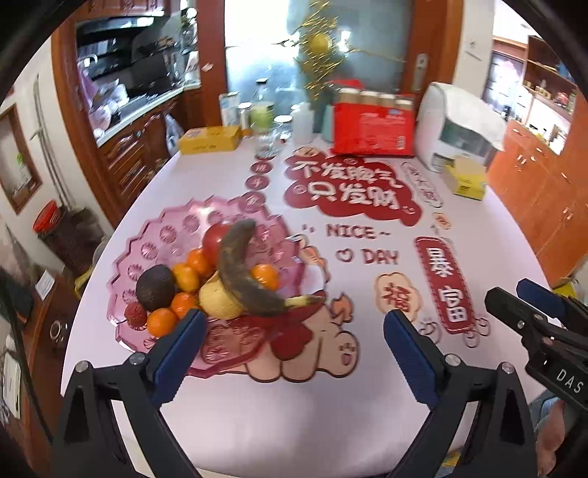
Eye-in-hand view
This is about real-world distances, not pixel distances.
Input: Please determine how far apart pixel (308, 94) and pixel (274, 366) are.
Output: They're about 77.9 cm apart.
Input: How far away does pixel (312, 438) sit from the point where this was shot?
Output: It's about 19.7 cm away.
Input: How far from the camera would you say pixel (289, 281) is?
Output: Its depth is about 26.8 cm.
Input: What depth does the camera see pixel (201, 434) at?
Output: I'd say 18.9 cm.
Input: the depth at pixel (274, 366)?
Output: Close to 25.6 cm.
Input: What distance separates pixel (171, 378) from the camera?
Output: 6.7 cm from the camera.
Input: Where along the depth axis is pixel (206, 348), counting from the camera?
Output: Pixel (206, 348) sits about 23.6 cm away.
